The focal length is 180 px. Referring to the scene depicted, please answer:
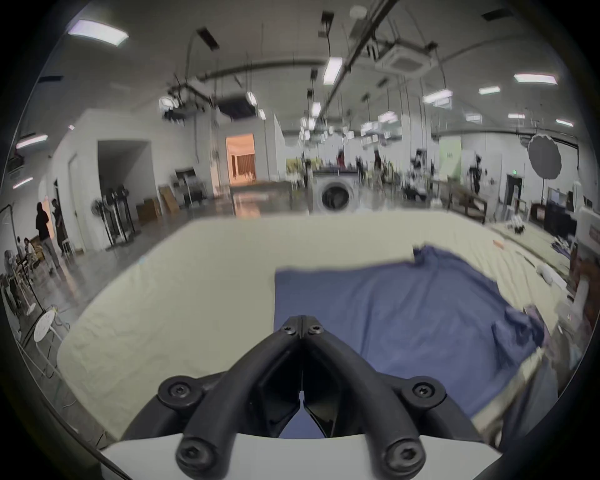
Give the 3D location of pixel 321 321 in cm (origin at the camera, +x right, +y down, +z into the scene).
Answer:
(4.2, 16.1, 32.7)

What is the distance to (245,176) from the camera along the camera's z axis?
22.040 feet

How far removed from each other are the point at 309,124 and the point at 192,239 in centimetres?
842.4

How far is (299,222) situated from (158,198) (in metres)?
5.25

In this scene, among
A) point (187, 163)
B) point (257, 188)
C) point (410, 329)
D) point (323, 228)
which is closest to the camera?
point (410, 329)

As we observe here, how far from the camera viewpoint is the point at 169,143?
4.11 m

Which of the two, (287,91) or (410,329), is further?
(287,91)

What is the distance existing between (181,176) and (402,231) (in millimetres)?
6045

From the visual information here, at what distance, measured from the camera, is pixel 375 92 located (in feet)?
20.82

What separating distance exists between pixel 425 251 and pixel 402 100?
827.7cm

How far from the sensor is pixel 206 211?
13.927ft

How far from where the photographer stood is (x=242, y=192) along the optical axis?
2.00 meters

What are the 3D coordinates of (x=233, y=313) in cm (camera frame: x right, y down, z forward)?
(-14.4, 15.9, 34.4)

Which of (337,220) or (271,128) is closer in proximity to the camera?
(337,220)

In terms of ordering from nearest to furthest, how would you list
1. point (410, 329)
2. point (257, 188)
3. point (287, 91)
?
point (410, 329)
point (257, 188)
point (287, 91)

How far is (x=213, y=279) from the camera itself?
461 millimetres

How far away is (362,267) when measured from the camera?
0.50 meters

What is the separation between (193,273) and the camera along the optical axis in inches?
19.03

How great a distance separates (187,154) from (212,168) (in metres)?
1.15

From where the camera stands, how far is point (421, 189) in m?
4.24

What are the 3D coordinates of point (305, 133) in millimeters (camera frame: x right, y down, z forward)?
(236, -4925, 7250)

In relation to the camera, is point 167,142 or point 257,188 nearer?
point 257,188

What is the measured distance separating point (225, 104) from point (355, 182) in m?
5.26
